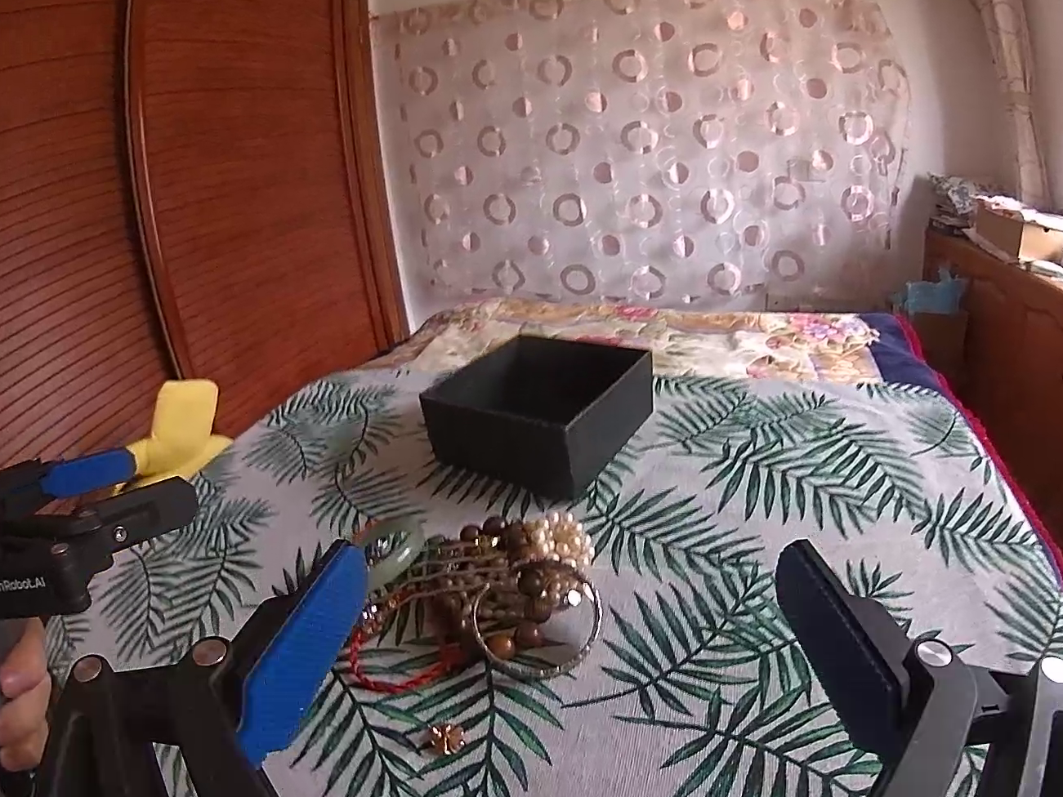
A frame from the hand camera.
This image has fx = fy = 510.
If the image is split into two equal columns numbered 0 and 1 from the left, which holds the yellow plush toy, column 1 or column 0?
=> column 0
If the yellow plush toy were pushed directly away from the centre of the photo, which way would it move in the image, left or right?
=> left
